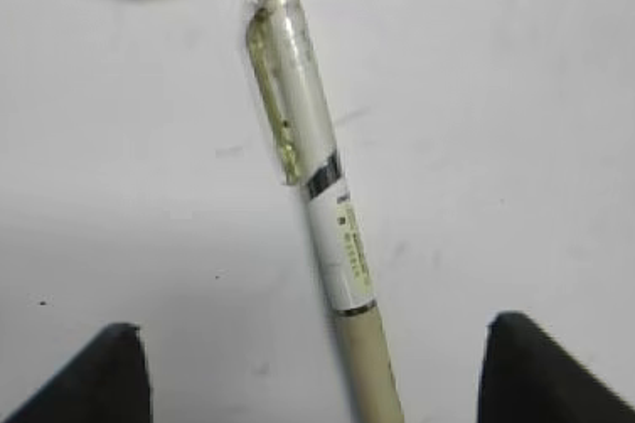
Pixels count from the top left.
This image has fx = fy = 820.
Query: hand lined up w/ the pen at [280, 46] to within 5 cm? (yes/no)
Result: yes
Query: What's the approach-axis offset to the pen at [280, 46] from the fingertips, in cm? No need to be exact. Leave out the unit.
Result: 10
